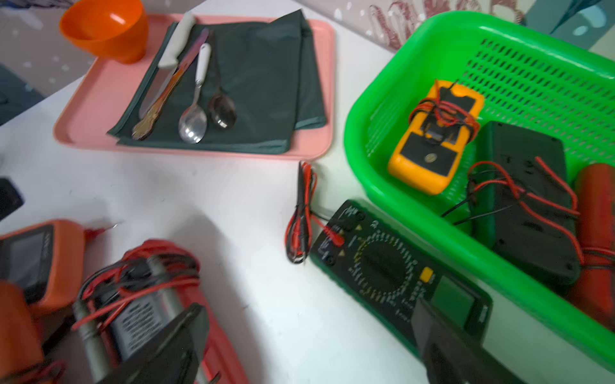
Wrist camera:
In image pixel coordinates, with x growing rightward, does the yellow multimeter @ (423, 163) have a smaller x value than the red multimeter @ (54, 283)? -> no
Which is safer from a crop that removes the bottom part of the photo, the red multimeter @ (54, 283) or the yellow multimeter @ (423, 163)? -> the yellow multimeter
Compared with the yellow multimeter @ (423, 163), which side edge of the frame is the red multimeter @ (54, 283) closer to, right or left? -> left
With 12 o'clock as straight ahead, which is closer to the direction of the green basket @ (545, 84) for a viewer in front of the camera looking back at it: 3 o'clock or 9 o'clock? -> 9 o'clock
